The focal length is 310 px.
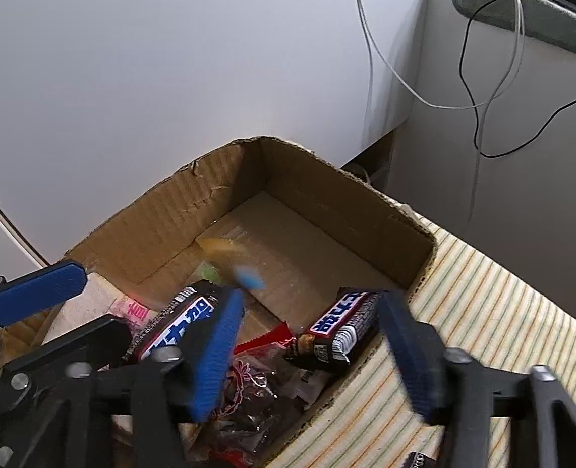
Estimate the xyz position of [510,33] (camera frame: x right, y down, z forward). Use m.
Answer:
(0.322, -0.291, 0.295)

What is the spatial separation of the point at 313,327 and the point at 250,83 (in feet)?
0.75

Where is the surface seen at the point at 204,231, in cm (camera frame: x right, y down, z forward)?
(-6.8, -0.1, 24.6)

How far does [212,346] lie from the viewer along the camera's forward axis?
8.7 cm

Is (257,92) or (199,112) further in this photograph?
(257,92)

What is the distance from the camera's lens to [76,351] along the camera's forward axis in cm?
8.2

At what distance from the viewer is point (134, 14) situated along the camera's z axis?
0.16 m

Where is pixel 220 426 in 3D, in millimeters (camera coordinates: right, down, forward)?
(-35, 96, 131)

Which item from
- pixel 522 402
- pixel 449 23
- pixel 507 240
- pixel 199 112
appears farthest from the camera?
pixel 507 240

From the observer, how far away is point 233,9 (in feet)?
0.68

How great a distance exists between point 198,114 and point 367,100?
0.28m

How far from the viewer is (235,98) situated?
0.891 ft

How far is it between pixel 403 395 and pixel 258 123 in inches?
11.08

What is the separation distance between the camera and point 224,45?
0.740ft

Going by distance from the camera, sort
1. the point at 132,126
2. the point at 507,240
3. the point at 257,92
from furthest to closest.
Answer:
the point at 507,240 → the point at 257,92 → the point at 132,126

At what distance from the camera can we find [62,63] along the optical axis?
0.468 ft

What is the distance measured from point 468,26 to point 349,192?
1.305 ft

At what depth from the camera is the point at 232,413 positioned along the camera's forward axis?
134 mm

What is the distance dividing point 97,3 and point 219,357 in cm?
21.9

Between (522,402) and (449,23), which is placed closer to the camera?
(522,402)

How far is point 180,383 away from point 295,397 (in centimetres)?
9.9

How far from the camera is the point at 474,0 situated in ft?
0.98
